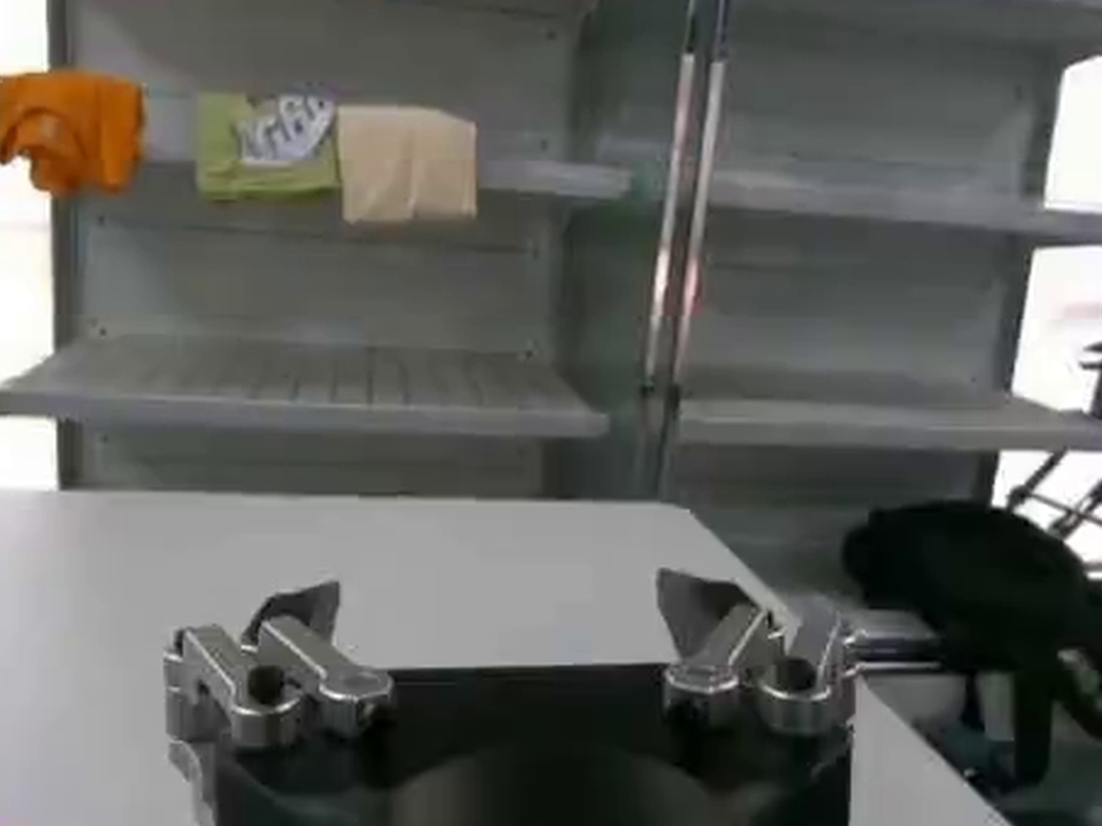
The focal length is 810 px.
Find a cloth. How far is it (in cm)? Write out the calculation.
Position in the image: (67, 113)
Edges: (67, 71), (67, 191)
Size in pixels = 191 − 71 = 120 px
Actual size ≈ 15.0 cm
Distance = focal length × actual size ÷ size in pixels = 810 × 15.0 ÷ 120 = 101.2 cm
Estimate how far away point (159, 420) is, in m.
1.152
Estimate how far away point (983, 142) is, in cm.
164.2
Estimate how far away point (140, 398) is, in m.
1.148
